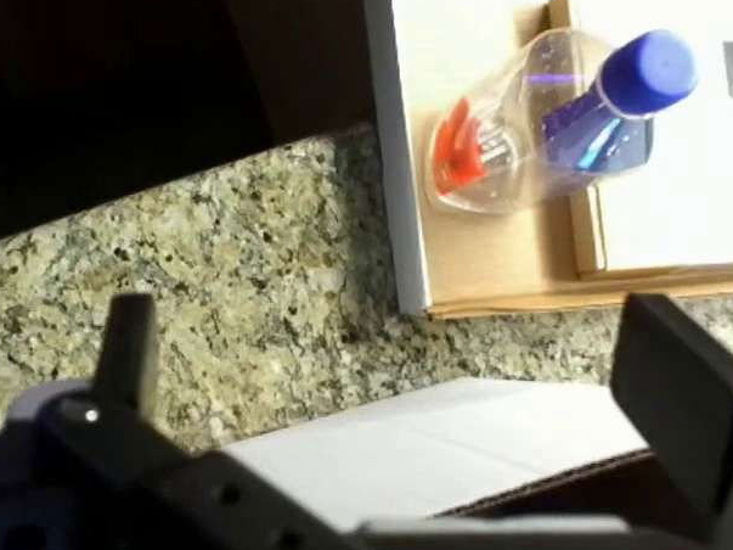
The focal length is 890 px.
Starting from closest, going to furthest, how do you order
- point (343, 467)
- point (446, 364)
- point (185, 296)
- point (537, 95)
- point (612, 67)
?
point (343, 467) → point (612, 67) → point (537, 95) → point (185, 296) → point (446, 364)

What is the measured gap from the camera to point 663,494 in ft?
1.097

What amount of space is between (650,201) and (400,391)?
0.174m

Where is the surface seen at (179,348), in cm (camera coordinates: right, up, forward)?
(-10.2, -4.0, 47.7)

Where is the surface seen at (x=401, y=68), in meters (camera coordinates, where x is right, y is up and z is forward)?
(0.018, 0.110, 0.481)

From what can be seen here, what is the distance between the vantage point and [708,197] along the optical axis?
1.753ft

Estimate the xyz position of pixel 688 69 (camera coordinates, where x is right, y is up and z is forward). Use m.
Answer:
(0.120, 0.078, 0.357)

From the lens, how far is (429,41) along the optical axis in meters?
0.526

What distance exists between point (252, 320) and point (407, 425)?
137 millimetres

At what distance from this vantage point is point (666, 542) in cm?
10.2

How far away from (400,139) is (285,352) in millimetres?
132

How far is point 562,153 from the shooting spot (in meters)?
0.404

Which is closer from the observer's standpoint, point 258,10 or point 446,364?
point 446,364

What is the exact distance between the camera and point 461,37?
1.743 feet

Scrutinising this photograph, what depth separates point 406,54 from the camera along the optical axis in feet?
1.710

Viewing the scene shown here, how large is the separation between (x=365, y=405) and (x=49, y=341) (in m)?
0.173

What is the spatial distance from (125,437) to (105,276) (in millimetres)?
379

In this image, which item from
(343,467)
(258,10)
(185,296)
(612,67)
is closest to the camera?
(343,467)

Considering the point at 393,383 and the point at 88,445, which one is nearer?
the point at 88,445

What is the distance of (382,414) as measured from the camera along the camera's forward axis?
0.436 meters

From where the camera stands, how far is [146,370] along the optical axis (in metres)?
0.131

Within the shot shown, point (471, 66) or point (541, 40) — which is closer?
point (541, 40)

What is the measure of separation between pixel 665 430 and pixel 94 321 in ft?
1.207
